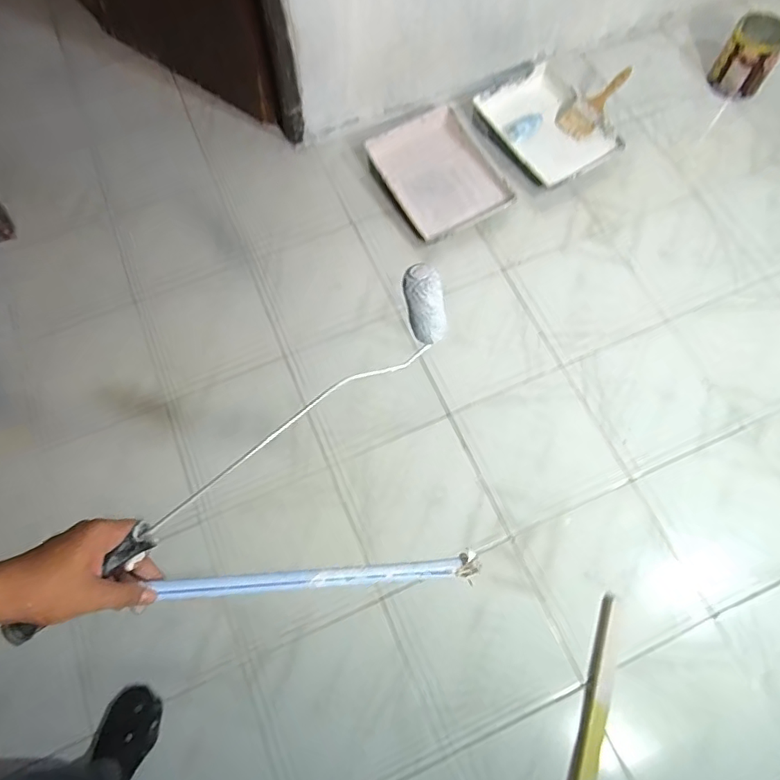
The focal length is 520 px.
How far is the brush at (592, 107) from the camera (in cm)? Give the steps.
Edges: (557, 126), (632, 68)
True span across the line of sight ≈ 27.5 cm
Span in the image = √((632 - 557)² + (126 - 68)²) = 95 px
Depth = focal length × true span / span in the image = 520 × 27.5 / 95 = 150.5 cm
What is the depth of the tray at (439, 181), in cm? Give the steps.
Edges: (406, 121), (471, 222)
True span across the line of sight ≈ 33.3 cm
Span in the image = √((471 - 406)² + (222 - 121)²) = 120 px
Depth = focal length × true span / span in the image = 520 × 33.3 / 120 = 144.3 cm
